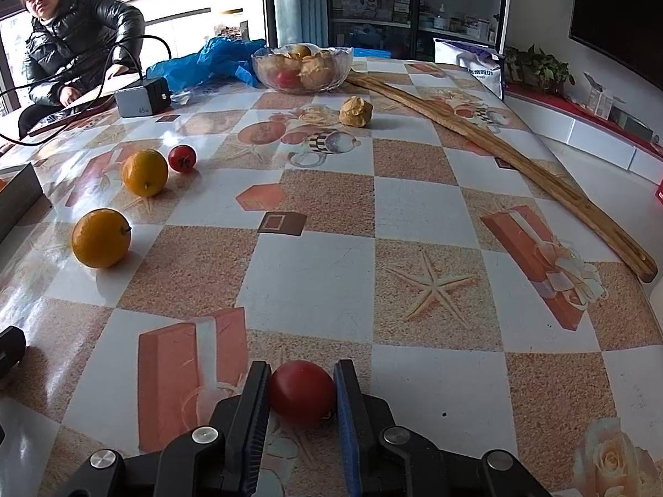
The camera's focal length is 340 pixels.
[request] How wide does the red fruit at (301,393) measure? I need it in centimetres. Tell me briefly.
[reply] Just about 2 centimetres.
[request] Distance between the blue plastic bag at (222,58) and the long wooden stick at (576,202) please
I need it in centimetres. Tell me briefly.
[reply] Roughly 45 centimetres in a straight line.
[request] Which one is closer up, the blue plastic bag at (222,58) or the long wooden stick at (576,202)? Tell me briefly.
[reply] The long wooden stick is nearer.
